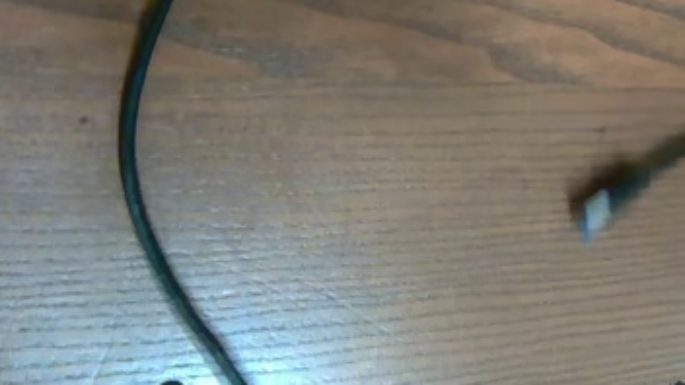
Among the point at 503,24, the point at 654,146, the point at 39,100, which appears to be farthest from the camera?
the point at 654,146

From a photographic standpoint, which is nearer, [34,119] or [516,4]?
[34,119]

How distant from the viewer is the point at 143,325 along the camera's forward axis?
7.83 inches

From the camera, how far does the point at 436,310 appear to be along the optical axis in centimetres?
22.2

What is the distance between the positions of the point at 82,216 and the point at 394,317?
0.334ft

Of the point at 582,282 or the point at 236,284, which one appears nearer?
the point at 236,284

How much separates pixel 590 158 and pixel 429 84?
0.071m

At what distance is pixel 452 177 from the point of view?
0.217 m

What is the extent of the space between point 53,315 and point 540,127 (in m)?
0.167

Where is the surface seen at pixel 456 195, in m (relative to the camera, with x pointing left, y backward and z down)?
(-0.040, -0.218, 0.001)

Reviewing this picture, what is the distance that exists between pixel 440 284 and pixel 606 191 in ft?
0.249

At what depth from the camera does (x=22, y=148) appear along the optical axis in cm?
18.6

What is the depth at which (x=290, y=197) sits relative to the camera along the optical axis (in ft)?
0.672

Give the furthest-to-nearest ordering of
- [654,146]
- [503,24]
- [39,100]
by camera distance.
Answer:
[654,146] > [503,24] > [39,100]

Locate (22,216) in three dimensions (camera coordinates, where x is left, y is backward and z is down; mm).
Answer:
(87, -188, 7)

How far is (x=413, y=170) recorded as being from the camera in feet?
0.701

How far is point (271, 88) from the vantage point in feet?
0.655

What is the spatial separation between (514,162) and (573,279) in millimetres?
53

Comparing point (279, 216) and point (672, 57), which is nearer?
point (279, 216)

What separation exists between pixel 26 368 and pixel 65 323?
16 mm

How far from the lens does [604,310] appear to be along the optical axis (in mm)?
240

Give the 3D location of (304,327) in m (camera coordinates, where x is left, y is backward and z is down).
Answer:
(0.012, -0.211, 0.044)

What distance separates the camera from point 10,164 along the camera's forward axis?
186 mm
